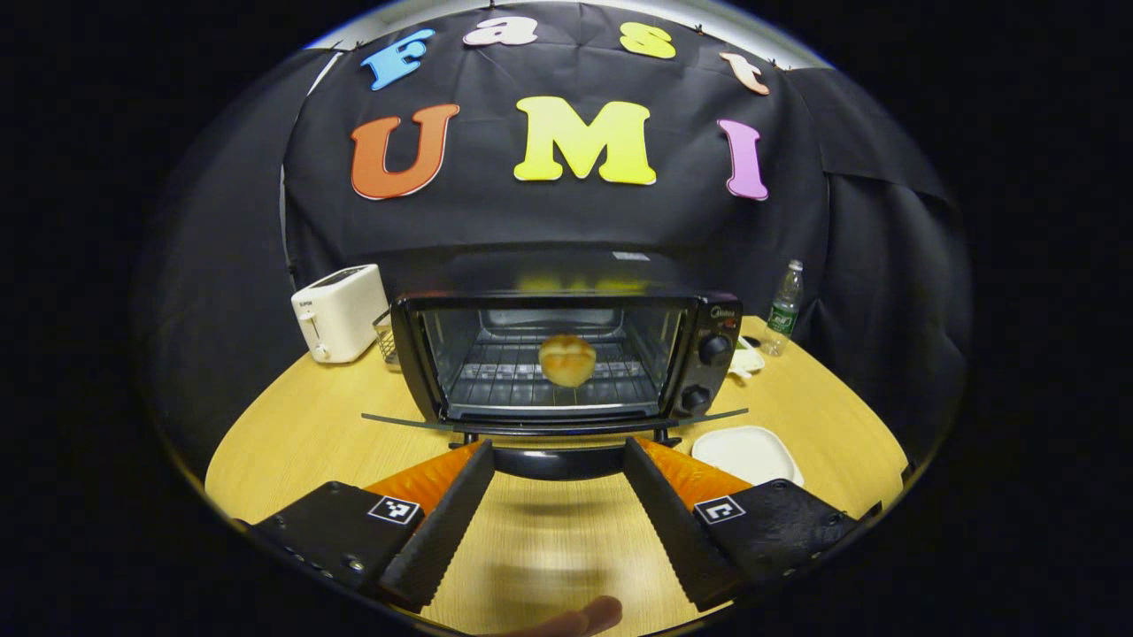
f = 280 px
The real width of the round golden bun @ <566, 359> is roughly six centimetres.
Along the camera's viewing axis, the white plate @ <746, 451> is twenty-five centimetres out.
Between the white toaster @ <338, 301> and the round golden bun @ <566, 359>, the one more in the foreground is the round golden bun.
